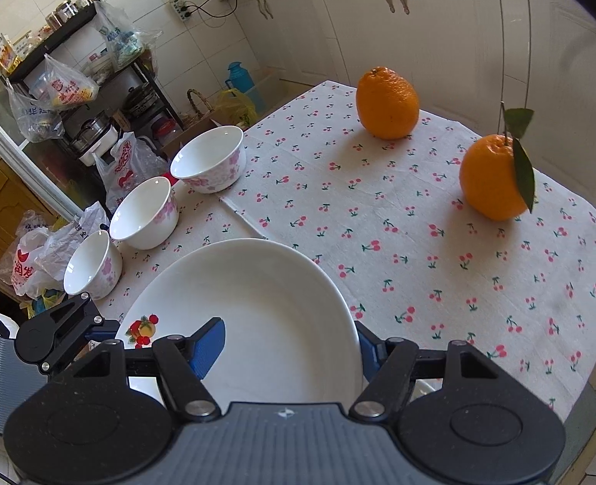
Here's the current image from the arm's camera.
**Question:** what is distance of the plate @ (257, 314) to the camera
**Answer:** About 15.5 cm

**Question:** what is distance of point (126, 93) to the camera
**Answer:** About 132.0 cm

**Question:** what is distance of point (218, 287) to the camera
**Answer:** About 17.0 cm

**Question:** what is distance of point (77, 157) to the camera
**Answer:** About 109.4 cm

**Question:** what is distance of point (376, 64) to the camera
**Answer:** About 100.0 cm

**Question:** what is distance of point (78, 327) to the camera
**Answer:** About 17.0 cm

